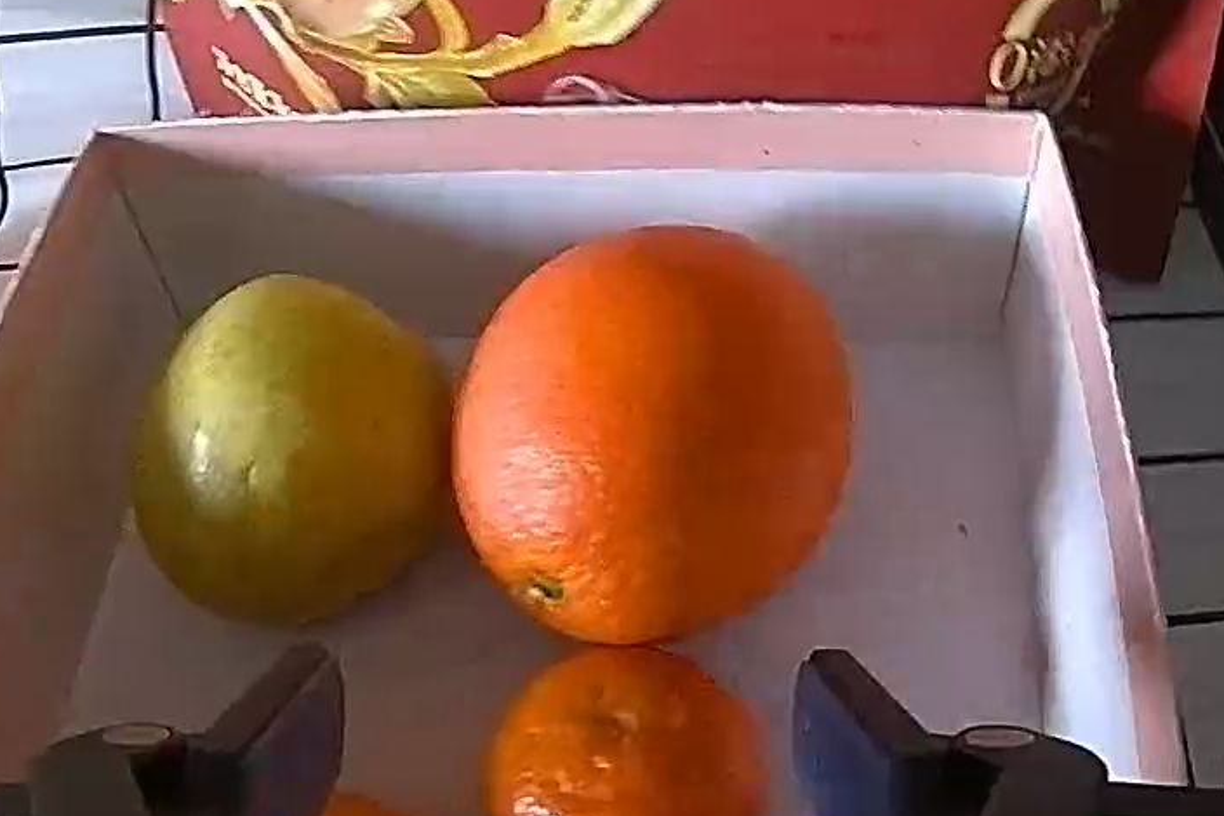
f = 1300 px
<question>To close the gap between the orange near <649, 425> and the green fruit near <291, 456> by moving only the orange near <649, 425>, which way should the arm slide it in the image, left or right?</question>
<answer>left</answer>
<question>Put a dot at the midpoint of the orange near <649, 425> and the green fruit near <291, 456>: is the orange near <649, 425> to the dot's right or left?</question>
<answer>right</answer>
